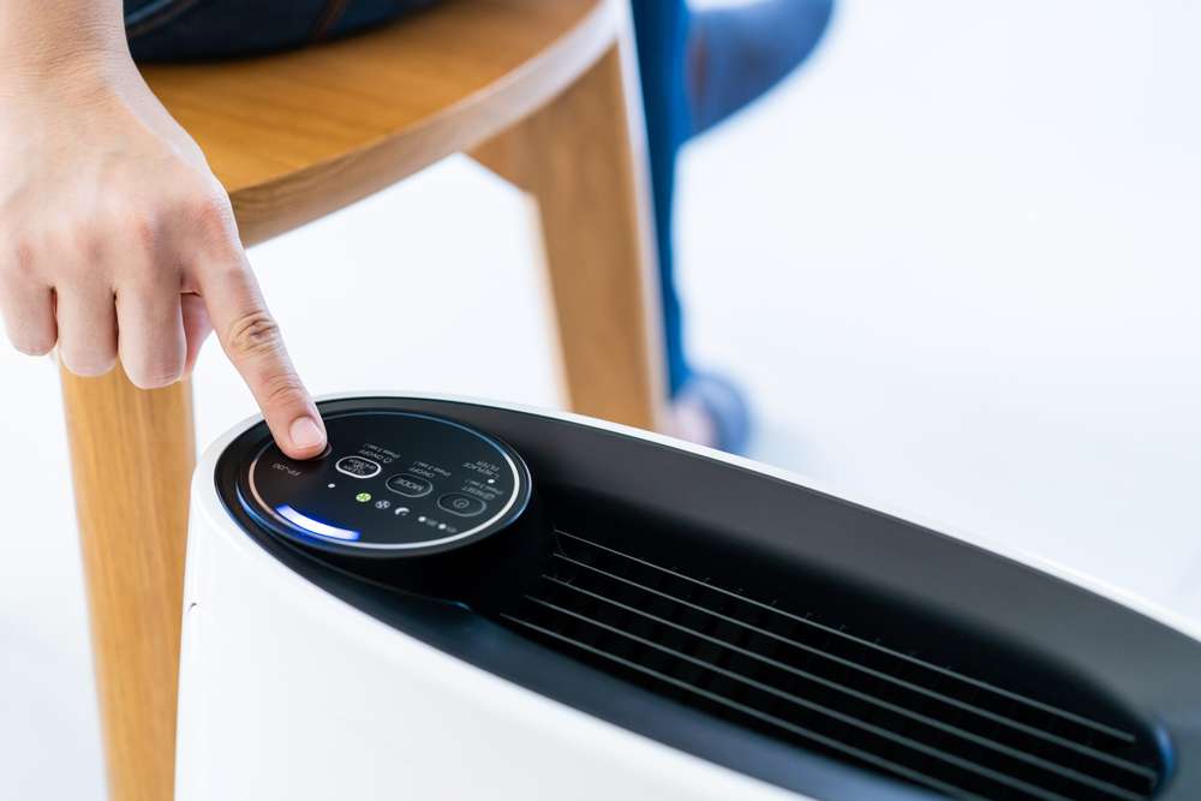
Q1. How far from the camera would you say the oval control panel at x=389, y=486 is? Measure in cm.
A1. 84.6 cm

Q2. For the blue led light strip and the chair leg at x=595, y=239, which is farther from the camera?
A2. The chair leg

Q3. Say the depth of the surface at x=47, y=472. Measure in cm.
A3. 166.4 cm

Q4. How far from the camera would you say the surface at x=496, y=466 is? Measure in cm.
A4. 85.9 cm

